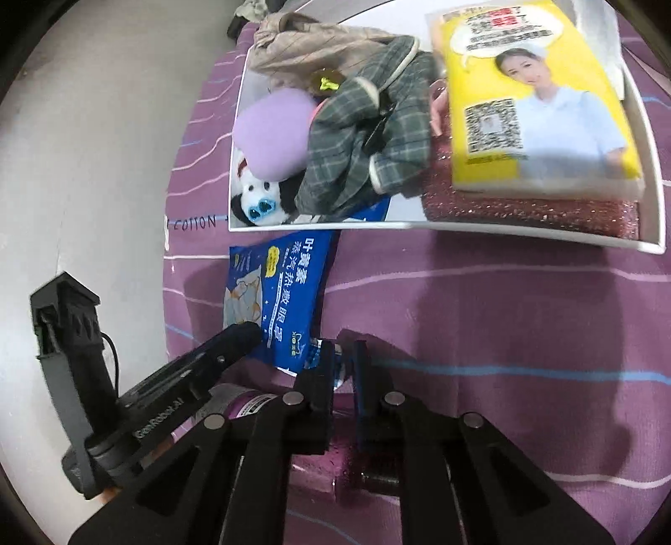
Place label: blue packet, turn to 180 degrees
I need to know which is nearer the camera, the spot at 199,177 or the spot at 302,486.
The spot at 302,486.

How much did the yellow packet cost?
I can't tell its price from the photo.

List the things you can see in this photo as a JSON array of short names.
["white tray", "yellow packet with a person and a QR code on it", "glittery pink item", "green checked cloth item", "beige cloth item", "light purple rounded object", "black and white toy face", "blue packet", "pink bottle-like object", "black gripper", "purple striped cloth"]

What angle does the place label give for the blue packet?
180 degrees

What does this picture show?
A black gripper reaches over a purple striped cloth towards a pink bottle-like object, with a blue packet nearby and a white tray of mixed items beyond.

